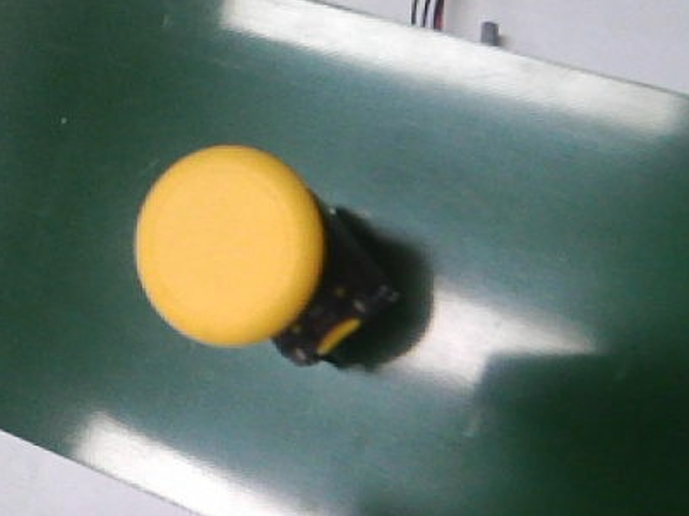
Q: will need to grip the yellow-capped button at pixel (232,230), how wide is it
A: The yellow-capped button at pixel (232,230): about 3.8 centimeters.
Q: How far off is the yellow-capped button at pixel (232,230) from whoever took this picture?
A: Around 16.2 centimeters.
